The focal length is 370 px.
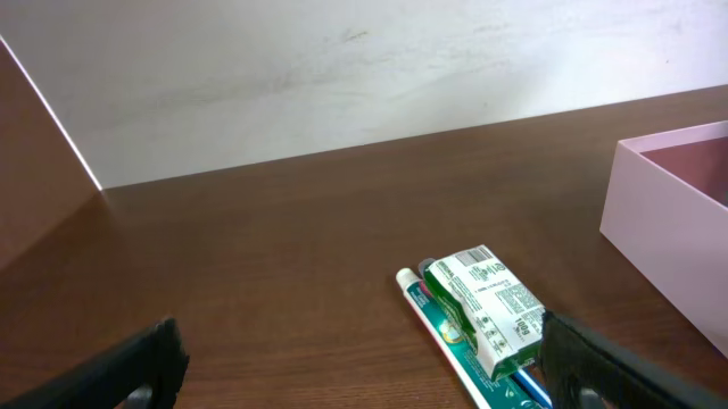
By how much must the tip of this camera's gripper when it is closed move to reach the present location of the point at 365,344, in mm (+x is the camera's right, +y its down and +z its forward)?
(1, 76, 195)

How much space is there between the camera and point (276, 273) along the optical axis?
38.7 cm

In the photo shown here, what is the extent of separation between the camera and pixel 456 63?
1.817 feet

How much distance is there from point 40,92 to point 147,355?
2.407ft

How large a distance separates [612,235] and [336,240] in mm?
269

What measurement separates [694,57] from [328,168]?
56.9cm

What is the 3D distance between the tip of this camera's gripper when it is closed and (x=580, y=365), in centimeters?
5.0

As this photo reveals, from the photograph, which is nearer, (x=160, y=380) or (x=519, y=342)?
(x=160, y=380)

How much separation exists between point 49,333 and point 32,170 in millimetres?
331

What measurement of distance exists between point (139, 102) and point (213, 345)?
0.466 metres

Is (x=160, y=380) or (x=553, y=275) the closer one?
(x=160, y=380)

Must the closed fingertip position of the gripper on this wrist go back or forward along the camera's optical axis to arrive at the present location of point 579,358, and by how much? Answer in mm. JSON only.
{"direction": "back", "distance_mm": 17}

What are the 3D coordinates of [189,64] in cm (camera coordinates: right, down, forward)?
(-27.0, -21.7, 56.3)

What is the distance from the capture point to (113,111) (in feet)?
1.989

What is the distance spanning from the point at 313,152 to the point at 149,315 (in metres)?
0.362

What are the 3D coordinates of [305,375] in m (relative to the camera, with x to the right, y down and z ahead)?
(-0.045, 0.129, 0.278)

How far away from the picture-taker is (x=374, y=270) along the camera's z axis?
1.184 ft

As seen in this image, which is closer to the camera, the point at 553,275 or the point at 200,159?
the point at 553,275

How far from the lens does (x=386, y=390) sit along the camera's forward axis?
0.838 feet

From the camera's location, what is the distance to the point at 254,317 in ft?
1.111

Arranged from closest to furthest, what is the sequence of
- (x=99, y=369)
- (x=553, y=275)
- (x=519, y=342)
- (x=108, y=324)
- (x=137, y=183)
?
(x=99, y=369) → (x=519, y=342) → (x=553, y=275) → (x=108, y=324) → (x=137, y=183)

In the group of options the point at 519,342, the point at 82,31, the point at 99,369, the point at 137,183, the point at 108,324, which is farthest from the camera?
the point at 137,183

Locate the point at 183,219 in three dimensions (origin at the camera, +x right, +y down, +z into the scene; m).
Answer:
(-0.258, 0.021, 0.524)

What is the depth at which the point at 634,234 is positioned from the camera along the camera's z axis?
0.967 feet

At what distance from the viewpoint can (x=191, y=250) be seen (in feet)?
1.489

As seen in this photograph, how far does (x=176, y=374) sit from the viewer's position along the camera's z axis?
9.1 cm

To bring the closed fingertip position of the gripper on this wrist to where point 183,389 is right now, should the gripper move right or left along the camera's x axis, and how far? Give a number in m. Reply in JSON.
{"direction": "left", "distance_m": 0.141}
